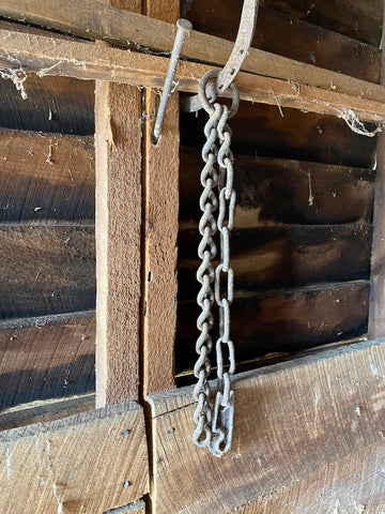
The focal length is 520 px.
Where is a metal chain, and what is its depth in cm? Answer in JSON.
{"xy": [205, 276], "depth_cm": 71.2}
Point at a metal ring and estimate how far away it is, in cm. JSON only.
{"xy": [212, 100], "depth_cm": 72.2}
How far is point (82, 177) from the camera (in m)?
0.858
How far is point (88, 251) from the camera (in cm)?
88.0
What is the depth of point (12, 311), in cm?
83.5
